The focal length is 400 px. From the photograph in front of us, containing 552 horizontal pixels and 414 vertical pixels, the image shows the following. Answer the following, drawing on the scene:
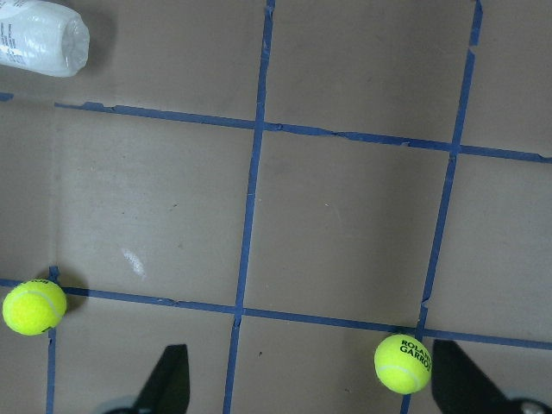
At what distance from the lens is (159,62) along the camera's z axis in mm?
474

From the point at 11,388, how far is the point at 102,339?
6.12 inches

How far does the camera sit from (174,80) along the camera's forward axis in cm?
47.7

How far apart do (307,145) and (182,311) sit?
0.271 meters

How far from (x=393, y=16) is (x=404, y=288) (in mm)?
330

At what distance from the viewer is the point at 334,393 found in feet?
1.766

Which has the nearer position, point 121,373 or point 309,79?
point 309,79

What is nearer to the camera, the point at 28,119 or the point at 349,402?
the point at 28,119

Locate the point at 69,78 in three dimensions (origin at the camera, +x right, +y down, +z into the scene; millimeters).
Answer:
(-255, -152, 480)

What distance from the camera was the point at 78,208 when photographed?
1.656 ft

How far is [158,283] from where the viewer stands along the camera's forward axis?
0.519 meters

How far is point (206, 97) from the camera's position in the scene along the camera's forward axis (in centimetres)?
47.9

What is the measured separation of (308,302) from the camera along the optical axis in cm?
51.8

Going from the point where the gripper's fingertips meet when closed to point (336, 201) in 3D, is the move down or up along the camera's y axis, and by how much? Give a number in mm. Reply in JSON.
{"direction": "up", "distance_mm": 64}

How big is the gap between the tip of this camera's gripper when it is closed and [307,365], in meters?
0.405

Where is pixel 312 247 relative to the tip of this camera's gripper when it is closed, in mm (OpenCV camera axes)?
(29, -6, 346)

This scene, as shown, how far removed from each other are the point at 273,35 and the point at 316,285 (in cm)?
31.0

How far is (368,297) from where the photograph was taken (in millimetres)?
515

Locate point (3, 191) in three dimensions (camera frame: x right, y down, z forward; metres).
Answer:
(-0.352, -0.017, 0.503)

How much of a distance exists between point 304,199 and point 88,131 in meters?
0.279

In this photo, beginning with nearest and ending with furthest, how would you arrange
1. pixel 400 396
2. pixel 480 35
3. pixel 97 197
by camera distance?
pixel 480 35 < pixel 97 197 < pixel 400 396

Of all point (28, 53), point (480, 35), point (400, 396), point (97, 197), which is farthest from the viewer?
point (400, 396)

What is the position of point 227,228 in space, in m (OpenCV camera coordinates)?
(-0.068, 0.031, 0.505)

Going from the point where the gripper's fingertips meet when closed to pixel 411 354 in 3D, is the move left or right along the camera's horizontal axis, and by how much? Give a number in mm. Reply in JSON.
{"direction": "right", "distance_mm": 142}

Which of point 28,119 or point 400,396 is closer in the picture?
point 28,119

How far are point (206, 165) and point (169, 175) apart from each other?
0.048 m

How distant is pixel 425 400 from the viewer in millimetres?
537
